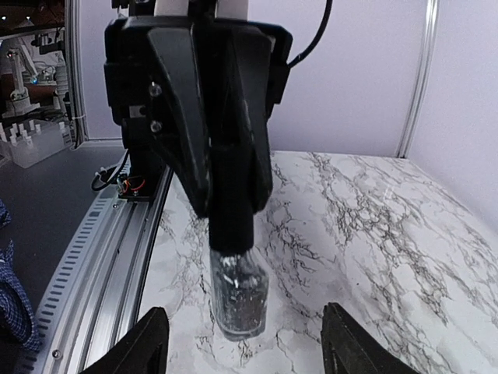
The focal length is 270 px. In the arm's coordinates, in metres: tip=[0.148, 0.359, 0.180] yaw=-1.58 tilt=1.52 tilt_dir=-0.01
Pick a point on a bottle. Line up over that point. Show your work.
Bottle: at (239, 280)
Where the gripper would land: (245, 321)
Offset right in the image: about -0.004 m
Offset up in the image: about 0.000 m
Image right, in the arm's axes = (cos(yaw), sin(yaw)) = (cos(-1.58), sin(-1.58)) = (-0.009, -1.000)
Image up, in the arm's axes = (-sin(yaw), cos(yaw)) = (1.000, -0.009)
Move = offset right * image right + offset up * image up = -0.004 * (-0.009, -1.000) + 0.000 * (1.000, -0.009) = (0.000, 0.004) m
New position = tip + move = (0.148, 0.359) + (0.000, 0.004) = (0.148, 0.363) m
Distance to move = sqrt(0.000^2 + 0.004^2) = 0.004 m
Already lined up (within 0.02 m)? 0.004 < 0.02, so yes
